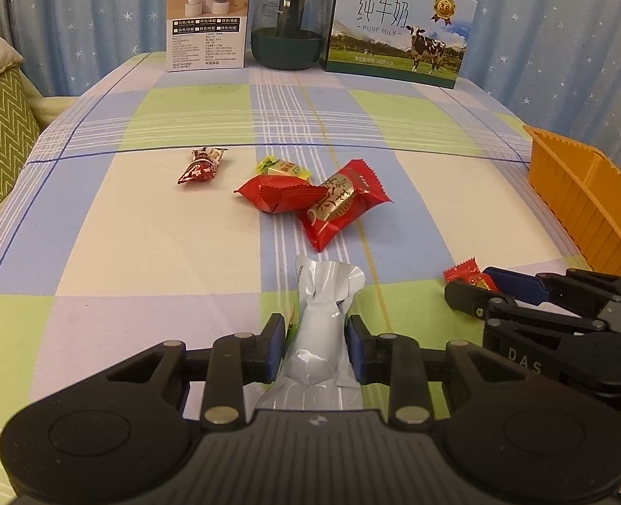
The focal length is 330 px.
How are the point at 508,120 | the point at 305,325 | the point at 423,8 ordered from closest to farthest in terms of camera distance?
the point at 305,325, the point at 423,8, the point at 508,120

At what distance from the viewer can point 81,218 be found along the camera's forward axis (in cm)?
22.2

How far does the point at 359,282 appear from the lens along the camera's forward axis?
16.7cm

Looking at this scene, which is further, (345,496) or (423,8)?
(423,8)

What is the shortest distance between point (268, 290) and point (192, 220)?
3.36 inches

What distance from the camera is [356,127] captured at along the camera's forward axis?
0.37 metres

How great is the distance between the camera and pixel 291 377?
12.4 cm

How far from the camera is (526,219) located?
0.29m

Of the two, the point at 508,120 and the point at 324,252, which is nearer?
the point at 324,252

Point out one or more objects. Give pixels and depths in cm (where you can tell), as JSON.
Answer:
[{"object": "silver snack packet", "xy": [326, 315], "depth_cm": 14.7}, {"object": "big red packet", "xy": [343, 204], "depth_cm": 22.1}, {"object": "dark glass jar", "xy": [289, 22]}, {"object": "milk carton case", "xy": [398, 27], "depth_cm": 46.1}, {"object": "humidifier box", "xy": [208, 18], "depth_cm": 40.3}, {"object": "plain red packet", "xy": [278, 195], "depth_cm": 21.6}]

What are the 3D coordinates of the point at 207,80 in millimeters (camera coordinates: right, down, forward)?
(-158, -260, 429)

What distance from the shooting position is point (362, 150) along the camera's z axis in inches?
13.11

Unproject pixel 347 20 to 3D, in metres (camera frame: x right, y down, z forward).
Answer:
(0.061, -0.387, 0.445)

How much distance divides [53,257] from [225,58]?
1.399 ft

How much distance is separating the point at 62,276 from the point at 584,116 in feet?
4.20

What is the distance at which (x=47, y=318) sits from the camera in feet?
0.53

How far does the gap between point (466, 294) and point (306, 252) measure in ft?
0.37

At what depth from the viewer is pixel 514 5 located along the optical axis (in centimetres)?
51.9
